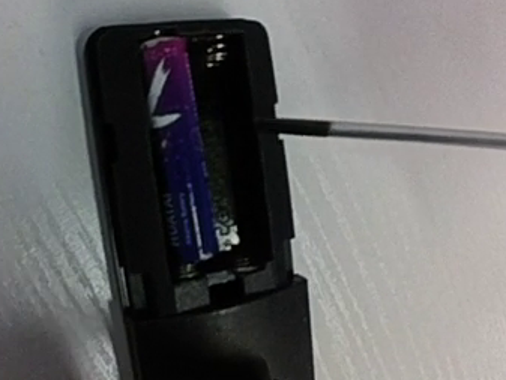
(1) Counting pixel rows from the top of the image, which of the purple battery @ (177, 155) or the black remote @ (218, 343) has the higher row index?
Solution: The black remote
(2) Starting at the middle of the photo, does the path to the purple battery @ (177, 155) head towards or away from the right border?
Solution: Away from
